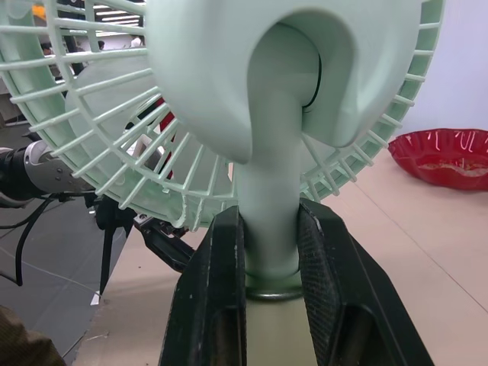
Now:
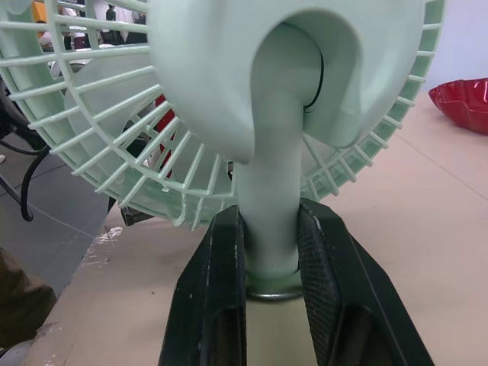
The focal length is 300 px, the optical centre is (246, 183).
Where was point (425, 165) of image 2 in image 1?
[381, 221]
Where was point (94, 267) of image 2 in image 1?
[94, 343]
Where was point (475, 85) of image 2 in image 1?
[428, 137]
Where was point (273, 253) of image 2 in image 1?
moved
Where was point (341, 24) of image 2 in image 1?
on the gripper
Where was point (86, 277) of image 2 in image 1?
[88, 354]
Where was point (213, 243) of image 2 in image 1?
on the gripper
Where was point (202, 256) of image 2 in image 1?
on the gripper
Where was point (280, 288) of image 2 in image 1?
on the gripper
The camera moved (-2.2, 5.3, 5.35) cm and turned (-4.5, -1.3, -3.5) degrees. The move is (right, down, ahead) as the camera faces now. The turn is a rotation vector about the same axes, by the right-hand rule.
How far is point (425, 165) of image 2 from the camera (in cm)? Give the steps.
In image 1: (381, 221)
Lens distortion: small
Without the rotation = (381, 221) rotated by (4.5, 1.3, 3.5) degrees = (386, 206)
Parallax in y = 206 − 165 = 41 px
Pixels from centre = 206 − 183 = 23 px
Depth = (focal length × move down − pixels from centre × move ahead) ÷ parallax = (300 × 5.3 − 23 × 5.35) ÷ 41 = (1590 − 123.05) ÷ 41 = 1466.95 ÷ 41 = 35.8 cm
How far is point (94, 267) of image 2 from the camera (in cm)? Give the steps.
In image 1: (94, 343)
Lens distortion: small
Without the rotation = (94, 343) rotated by (4.5, 1.3, 3.5) degrees = (99, 304)
Parallax in y = 304 − 267 = 37 px
Pixels from centre = 304 − 183 = 121 px
Depth = (focal length × move down − pixels from centre × move ahead) ÷ parallax = (300 × 5.3 − 121 × 5.35) ÷ 37 = (1590 − 647.35) ÷ 37 = 942.65 ÷ 37 = 25.5 cm
